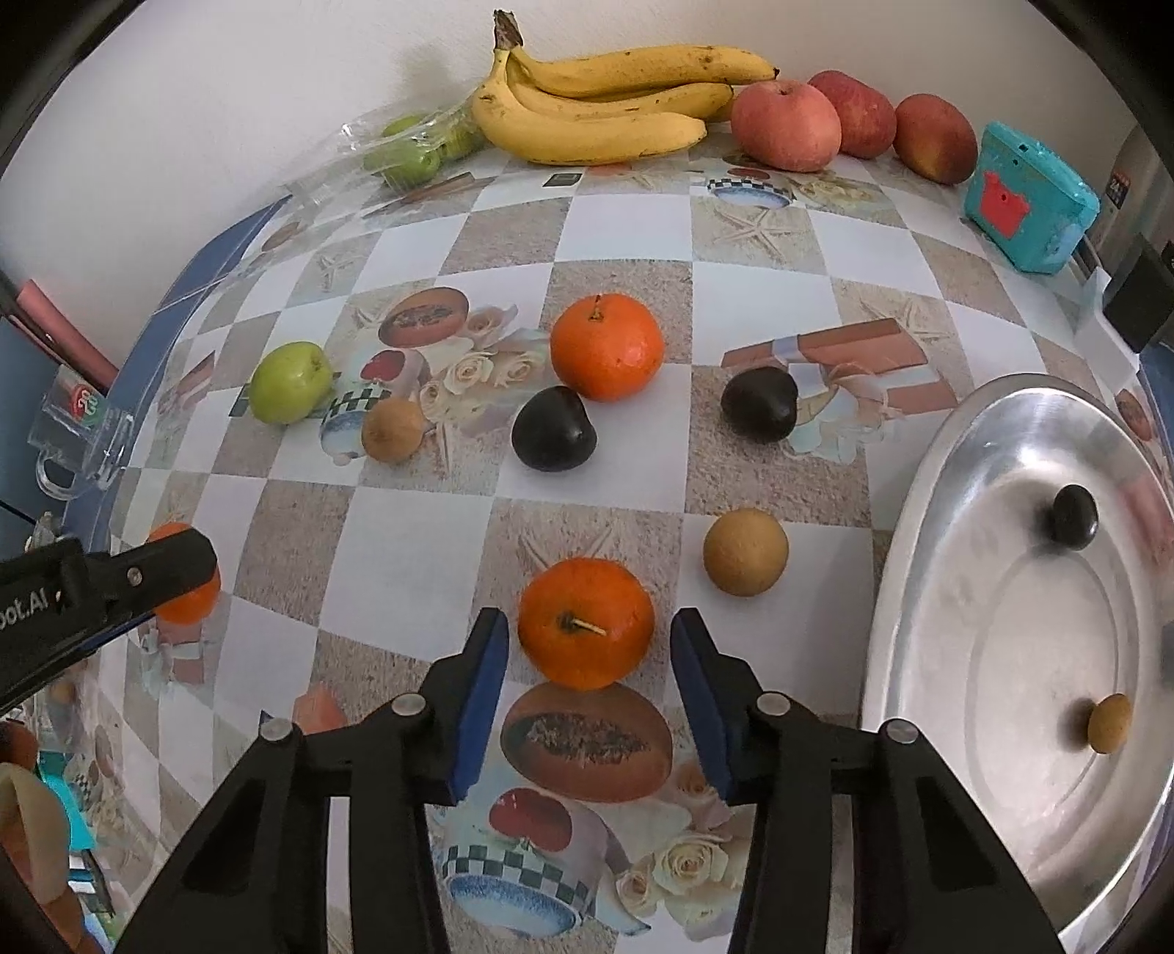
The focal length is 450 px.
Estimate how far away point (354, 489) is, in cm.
17.4
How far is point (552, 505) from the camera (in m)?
0.15
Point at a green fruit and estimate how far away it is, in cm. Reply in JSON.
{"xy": [290, 382], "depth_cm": 17.1}
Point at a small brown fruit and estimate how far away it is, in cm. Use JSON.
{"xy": [393, 430], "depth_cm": 15.8}
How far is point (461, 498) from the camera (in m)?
0.16
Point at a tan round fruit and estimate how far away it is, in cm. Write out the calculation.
Location: (745, 552)
Edges: (727, 593), (763, 510)
Size in the image = sqrt((763 - 727)**2 + (593 - 510)**2) = 90 px
True size ~ 2.5 cm
Distance = focal length * true size / size in the image = 450 * 2.5 / 90 = 12.5 cm
